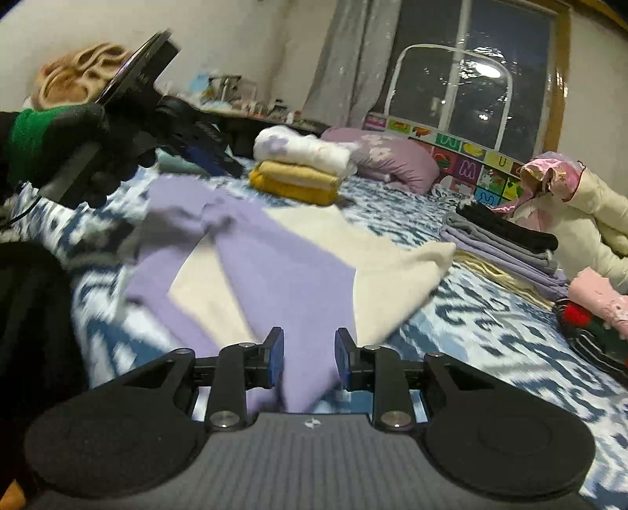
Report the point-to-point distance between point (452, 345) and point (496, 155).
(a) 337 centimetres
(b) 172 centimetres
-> b
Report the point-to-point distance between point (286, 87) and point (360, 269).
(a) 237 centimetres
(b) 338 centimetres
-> a
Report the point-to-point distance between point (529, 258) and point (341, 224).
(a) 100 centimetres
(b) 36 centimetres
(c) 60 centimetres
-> b
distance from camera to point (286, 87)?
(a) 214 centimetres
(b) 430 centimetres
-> a
